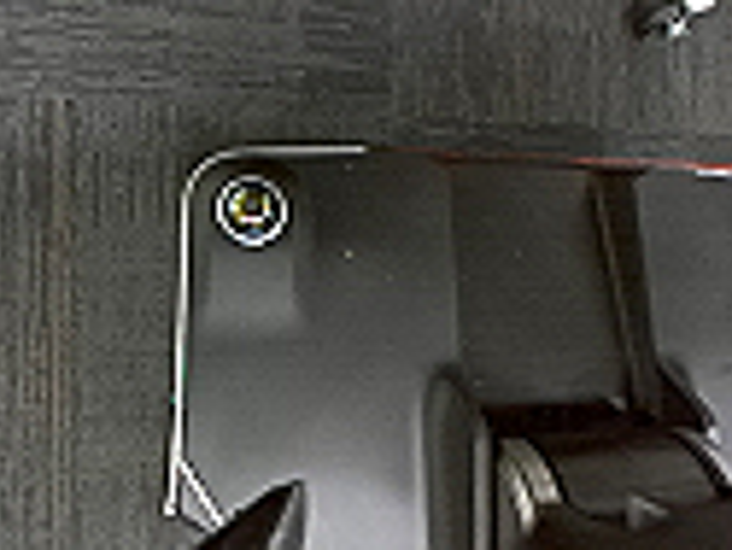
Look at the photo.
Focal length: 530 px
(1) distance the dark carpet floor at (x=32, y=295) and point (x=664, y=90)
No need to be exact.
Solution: 978 mm
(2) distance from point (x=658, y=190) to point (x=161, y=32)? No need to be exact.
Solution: 627 mm
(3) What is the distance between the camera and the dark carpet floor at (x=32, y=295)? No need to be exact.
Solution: 637 mm
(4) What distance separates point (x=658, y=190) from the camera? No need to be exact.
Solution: 526 mm
